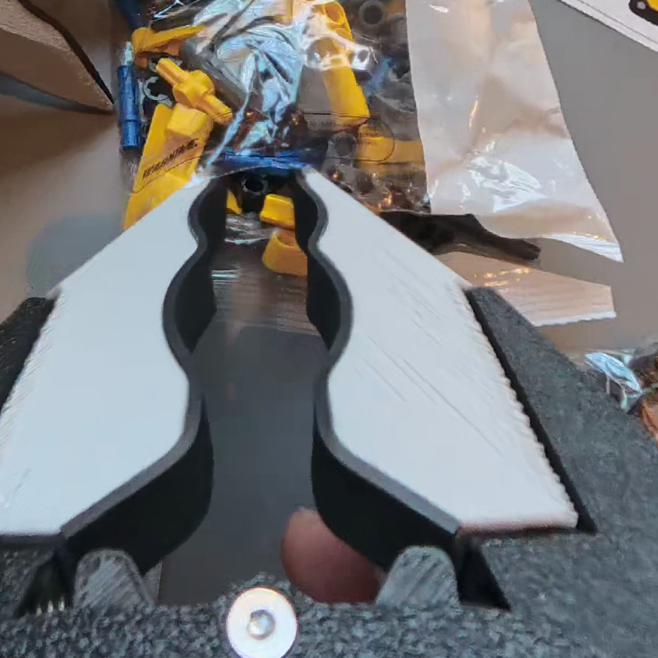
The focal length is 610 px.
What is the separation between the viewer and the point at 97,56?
15.0cm

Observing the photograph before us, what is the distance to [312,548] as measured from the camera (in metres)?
0.150

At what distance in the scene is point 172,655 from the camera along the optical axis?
53 millimetres

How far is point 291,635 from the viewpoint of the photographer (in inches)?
2.23

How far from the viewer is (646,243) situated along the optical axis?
186mm

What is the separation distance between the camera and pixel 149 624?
0.180 ft

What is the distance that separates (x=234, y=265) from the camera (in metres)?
0.153

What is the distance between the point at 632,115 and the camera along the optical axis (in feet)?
0.627

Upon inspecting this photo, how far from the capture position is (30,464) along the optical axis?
0.069 meters
